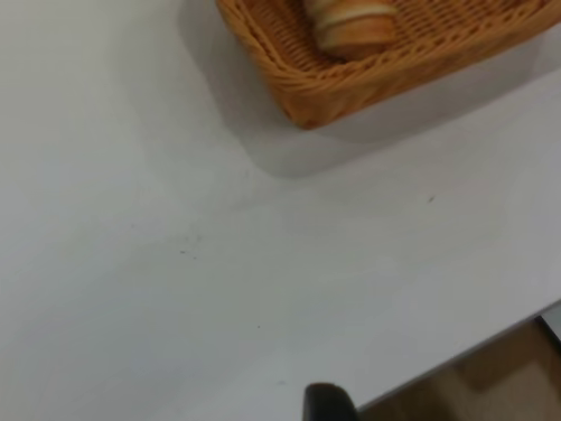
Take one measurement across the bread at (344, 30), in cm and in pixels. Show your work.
Physical span ≈ 6.0 cm
Edge pixels: (312, 30), (394, 30)
Span in the image = 394 - 312 = 82 px
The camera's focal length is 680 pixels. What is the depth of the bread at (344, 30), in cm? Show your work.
Depth = focal length * physical span / span in the image = 680 * 6.0 / 82 = 49.8 cm
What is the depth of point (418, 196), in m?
0.488
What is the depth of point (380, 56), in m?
0.435
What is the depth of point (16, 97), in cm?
53.5
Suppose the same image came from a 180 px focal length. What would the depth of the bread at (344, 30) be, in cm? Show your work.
Depth = focal length * physical span / span in the image = 180 * 6.0 / 82 = 13.2 cm
